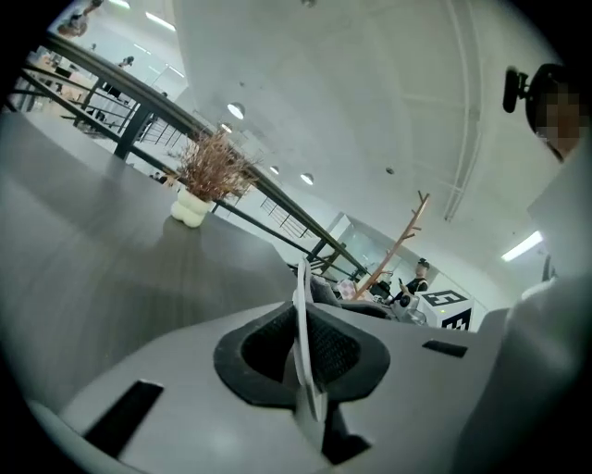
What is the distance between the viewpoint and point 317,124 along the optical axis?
11.546 ft

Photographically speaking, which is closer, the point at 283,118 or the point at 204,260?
the point at 204,260

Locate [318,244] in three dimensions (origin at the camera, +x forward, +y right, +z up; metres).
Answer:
(1.260, 0.207, -0.102)

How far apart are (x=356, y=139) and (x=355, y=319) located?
13.977 feet

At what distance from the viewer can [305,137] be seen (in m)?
4.435

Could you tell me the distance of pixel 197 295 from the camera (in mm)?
191

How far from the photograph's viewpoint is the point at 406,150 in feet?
7.504

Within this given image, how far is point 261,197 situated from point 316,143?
4.400 meters

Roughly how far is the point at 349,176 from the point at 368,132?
2.142m

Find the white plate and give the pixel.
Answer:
[301, 294]

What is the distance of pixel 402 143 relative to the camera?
87.60 inches

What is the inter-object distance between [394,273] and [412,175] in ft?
9.866

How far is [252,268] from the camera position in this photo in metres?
0.401

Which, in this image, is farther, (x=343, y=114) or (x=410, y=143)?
(x=343, y=114)

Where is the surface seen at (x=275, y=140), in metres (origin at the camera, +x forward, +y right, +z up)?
(5.860, -0.976, 4.410)

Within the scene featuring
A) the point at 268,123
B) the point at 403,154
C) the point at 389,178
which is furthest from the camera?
the point at 268,123

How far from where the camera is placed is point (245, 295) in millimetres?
279

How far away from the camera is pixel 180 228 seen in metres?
0.295
